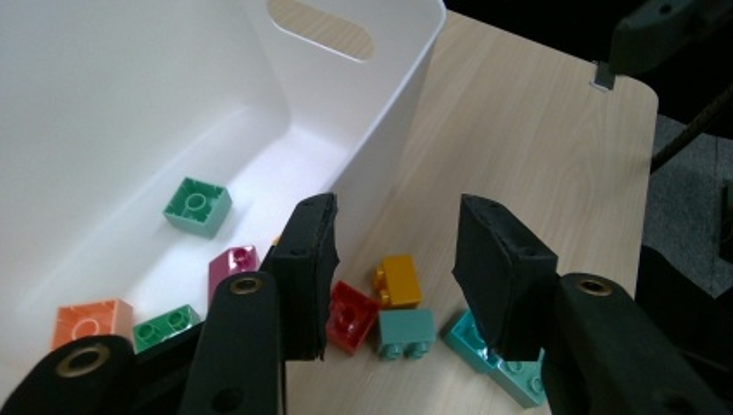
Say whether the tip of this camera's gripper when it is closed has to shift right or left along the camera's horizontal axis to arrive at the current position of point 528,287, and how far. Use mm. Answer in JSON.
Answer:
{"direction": "right", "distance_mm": 18}

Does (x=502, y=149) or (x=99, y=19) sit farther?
(x=502, y=149)

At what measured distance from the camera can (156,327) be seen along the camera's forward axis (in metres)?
0.208

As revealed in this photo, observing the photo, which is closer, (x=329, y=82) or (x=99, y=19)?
(x=99, y=19)

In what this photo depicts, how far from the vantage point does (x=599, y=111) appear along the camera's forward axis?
39.0 cm

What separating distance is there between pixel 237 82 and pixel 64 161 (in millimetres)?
135

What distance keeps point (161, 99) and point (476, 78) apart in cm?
30.2

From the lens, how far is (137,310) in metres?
0.233

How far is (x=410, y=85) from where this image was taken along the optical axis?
166 mm

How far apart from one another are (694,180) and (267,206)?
5.068 ft

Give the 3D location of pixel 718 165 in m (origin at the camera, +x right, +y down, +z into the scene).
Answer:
(1.246, -0.150, 1.320)

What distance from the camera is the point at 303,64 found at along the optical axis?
28.0 centimetres

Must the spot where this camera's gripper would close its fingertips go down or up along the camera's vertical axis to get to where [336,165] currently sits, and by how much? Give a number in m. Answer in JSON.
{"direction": "up", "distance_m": 0.042}

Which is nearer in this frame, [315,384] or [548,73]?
[315,384]

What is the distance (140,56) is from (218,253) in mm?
137

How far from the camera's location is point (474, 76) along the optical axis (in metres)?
0.401

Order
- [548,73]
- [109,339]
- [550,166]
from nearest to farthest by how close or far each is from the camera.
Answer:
1. [109,339]
2. [550,166]
3. [548,73]

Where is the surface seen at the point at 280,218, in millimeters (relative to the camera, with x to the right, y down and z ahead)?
(-63, 8, 278)

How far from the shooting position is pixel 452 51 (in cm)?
42.4

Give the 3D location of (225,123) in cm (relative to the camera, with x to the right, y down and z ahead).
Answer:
(-11.9, -7.1, 31.5)

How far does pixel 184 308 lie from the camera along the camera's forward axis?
214 millimetres

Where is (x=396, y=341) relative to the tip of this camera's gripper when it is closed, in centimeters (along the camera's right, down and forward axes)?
(0.8, 6.8, 9.9)

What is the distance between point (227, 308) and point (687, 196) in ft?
5.191

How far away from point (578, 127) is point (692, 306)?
193 mm

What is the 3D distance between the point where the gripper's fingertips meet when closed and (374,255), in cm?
16.4

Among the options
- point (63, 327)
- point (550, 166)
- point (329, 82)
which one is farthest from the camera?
point (550, 166)

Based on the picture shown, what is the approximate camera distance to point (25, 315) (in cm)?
22.0
